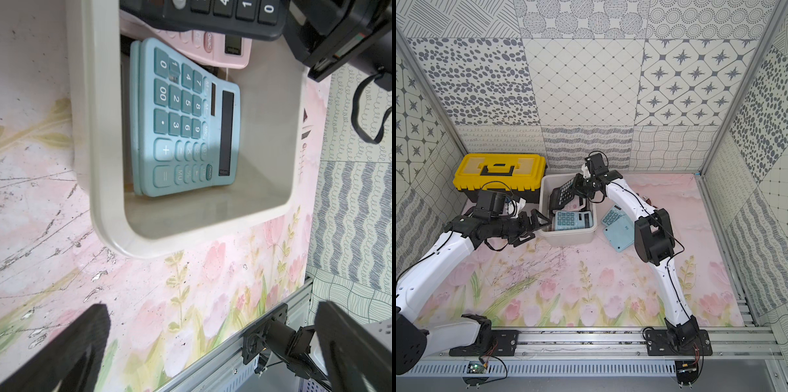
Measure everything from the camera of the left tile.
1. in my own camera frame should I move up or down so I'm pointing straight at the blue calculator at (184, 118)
Up.
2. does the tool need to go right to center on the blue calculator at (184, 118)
No.
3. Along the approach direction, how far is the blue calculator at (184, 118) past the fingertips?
15.4cm.
